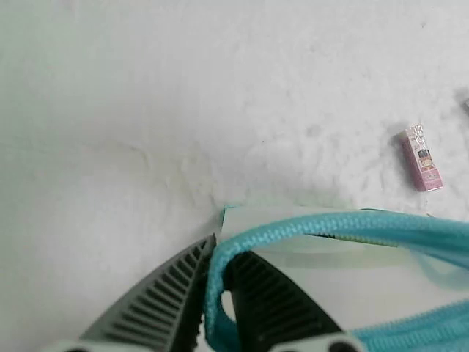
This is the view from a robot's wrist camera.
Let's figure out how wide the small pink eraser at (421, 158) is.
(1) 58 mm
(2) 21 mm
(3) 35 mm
(2) 21 mm
